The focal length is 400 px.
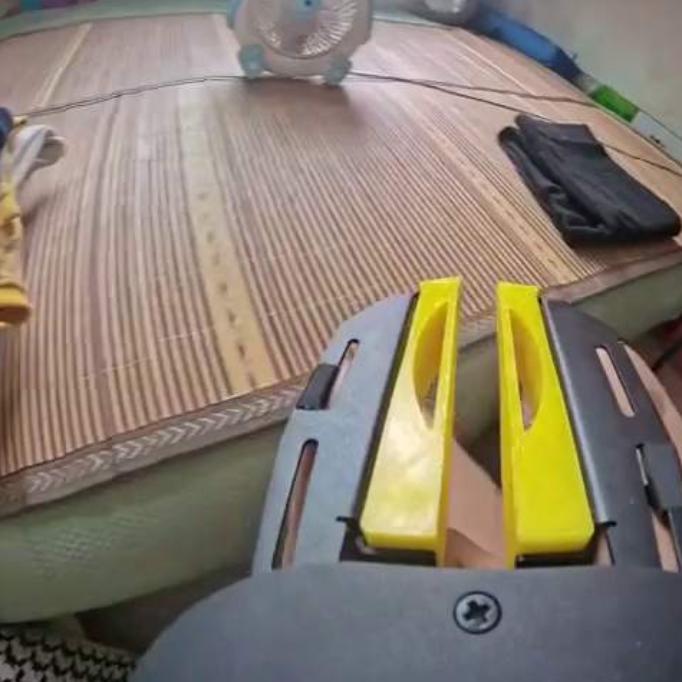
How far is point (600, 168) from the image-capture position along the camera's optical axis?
748 millimetres

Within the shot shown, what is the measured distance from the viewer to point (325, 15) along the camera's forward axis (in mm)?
759

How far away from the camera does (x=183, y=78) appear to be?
2.632 feet

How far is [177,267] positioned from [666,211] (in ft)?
3.16

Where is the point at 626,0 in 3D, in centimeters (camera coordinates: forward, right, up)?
(105.2, 112.5, 153.6)

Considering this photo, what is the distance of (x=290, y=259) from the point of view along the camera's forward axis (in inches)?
20.73

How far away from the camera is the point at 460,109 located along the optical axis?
0.89 metres

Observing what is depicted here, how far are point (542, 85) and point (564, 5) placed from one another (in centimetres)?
74.7

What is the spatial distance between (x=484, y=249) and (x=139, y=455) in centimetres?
53.0

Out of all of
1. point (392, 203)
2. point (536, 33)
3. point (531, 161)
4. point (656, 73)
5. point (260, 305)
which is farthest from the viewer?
point (536, 33)

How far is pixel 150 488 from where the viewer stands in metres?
0.36

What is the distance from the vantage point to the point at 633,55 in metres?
1.15

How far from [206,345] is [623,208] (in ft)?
2.58

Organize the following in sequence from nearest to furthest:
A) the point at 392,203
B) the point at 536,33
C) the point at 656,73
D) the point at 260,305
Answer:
1. the point at 260,305
2. the point at 392,203
3. the point at 656,73
4. the point at 536,33

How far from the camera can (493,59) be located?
129.2 cm

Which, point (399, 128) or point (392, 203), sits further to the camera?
point (399, 128)

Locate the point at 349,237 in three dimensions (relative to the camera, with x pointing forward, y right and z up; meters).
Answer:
(0.565, 0.009, 0.144)

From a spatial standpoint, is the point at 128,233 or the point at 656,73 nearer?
the point at 128,233

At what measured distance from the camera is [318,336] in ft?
1.54

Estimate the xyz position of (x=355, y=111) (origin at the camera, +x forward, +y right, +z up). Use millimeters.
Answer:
(799, 4, 490)

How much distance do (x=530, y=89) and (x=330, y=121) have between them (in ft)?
2.95

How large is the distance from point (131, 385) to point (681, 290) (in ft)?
3.38

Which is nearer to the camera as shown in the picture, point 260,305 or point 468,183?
point 260,305
